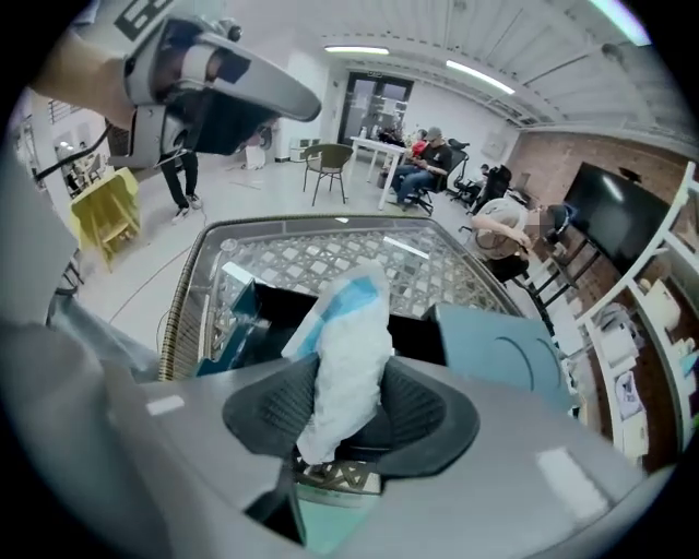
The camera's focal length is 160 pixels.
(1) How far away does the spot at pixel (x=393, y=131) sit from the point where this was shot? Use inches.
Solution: about 86.1 inches
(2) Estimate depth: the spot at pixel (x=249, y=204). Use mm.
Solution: about 1584 millimeters
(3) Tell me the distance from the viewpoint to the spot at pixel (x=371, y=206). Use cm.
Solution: about 204.7 centimeters
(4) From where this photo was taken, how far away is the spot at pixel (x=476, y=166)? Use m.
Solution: about 3.340 meters
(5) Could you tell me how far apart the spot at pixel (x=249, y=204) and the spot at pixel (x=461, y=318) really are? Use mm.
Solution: about 2086 millimeters
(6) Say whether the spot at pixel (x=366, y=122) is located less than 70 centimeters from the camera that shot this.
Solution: no
